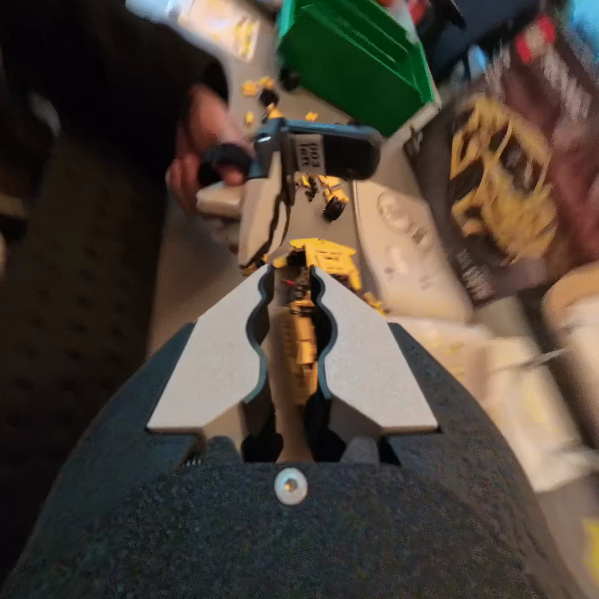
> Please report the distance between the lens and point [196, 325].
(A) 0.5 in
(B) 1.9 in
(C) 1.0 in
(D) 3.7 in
(D) 3.7 in
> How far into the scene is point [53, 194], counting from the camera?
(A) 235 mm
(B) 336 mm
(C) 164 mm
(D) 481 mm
(A) 235 mm
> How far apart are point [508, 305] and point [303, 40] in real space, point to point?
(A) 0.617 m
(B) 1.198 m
(A) 0.617 m
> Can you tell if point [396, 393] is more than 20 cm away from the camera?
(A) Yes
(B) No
(B) No
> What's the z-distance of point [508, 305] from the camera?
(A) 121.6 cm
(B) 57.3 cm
(B) 57.3 cm
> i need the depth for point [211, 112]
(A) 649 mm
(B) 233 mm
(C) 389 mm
(B) 233 mm
